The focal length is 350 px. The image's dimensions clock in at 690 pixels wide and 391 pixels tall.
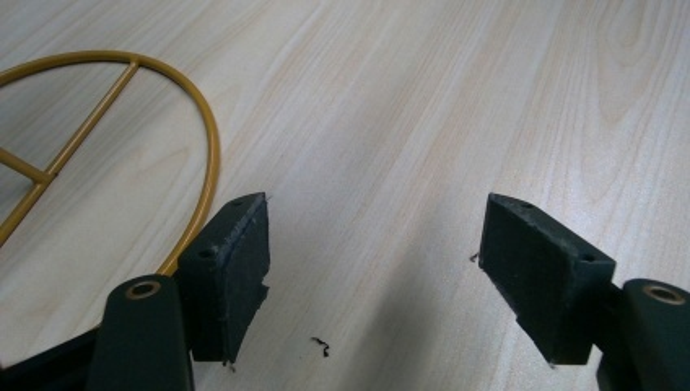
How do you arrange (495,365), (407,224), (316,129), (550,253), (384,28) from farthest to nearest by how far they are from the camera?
(384,28), (316,129), (407,224), (495,365), (550,253)

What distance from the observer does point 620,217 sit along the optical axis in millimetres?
141

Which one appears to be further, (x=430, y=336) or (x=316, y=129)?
(x=316, y=129)

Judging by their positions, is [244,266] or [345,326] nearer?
[244,266]

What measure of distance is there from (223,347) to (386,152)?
110 millimetres

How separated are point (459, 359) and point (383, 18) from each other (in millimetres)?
172

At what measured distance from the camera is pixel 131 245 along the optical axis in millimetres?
146

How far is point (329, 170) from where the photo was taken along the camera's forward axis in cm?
15.7

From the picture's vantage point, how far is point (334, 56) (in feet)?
0.606

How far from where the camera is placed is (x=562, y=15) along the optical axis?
190 mm

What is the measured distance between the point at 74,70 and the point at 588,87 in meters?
0.266

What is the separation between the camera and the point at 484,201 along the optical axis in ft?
0.483

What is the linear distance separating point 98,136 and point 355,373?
16.1 cm

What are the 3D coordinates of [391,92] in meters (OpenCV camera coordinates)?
(0.023, -0.051, 0.173)

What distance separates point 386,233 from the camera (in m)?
0.143

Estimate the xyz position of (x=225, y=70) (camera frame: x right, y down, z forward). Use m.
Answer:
(-0.063, -0.066, 0.185)

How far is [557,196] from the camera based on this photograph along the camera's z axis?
0.480 feet

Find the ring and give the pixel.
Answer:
(212,147)
